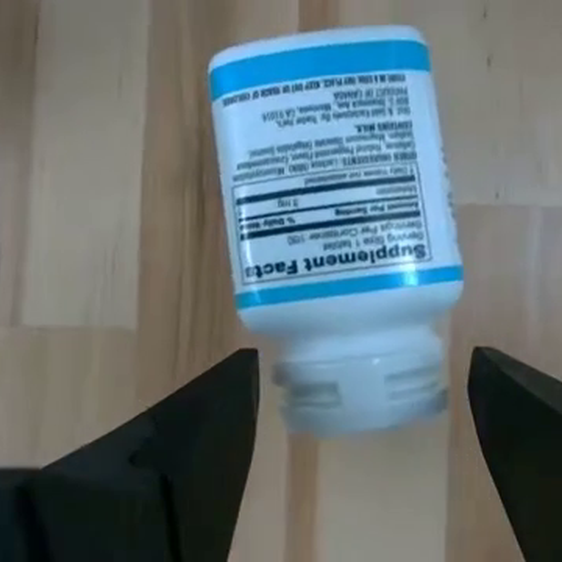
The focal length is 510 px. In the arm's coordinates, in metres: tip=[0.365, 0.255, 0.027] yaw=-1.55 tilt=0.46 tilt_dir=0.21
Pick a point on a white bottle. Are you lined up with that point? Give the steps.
White bottle: pixel (347, 264)
Going straight down, the gripper lands at: (368, 371)
Gap right in the image ≈ -0.005 m
Gap up in the image ≈ 0.021 m
Image right, in the arm's axes = (cos(yaw), sin(yaw)) = (cos(-1.55), sin(-1.55)) = (0.021, -1.000)
Image up, in the arm's axes = (-sin(yaw), cos(yaw)) = (1.000, 0.021)
Move = gap right × image right + gap up × image up = -0.005 × (0.021, -1.000) + 0.021 × (1.000, 0.021) = (0.021, 0.005) m
Target = tip + move = (0.365, 0.255) + (0.021, 0.005) = (0.386, 0.260) m
Length of the move = √(0.021² + 0.005²) = 0.022 m
Lined up (within 0.02 m)? 0.022 ≥ 0.02, so no
